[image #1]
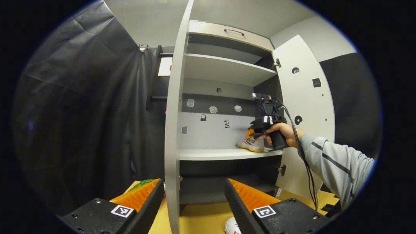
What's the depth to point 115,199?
61 mm.
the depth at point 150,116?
957 mm.
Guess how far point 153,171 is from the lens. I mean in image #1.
919 mm.
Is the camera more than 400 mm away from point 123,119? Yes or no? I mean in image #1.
Yes.
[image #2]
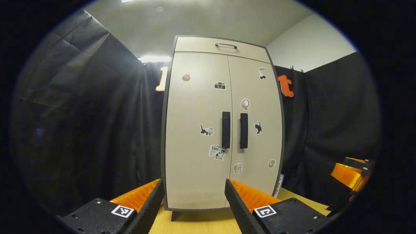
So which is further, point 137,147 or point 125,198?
Point 137,147.
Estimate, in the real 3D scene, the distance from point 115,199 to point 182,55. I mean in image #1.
223 mm.
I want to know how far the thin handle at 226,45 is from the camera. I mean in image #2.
350 mm.
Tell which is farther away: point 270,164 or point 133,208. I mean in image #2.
Point 270,164.
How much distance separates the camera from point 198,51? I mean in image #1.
637 mm.
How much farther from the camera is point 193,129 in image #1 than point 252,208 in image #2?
601 mm.
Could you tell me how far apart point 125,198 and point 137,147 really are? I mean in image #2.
713 mm.
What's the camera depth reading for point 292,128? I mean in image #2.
747 mm.
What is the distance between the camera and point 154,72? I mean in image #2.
811 mm.
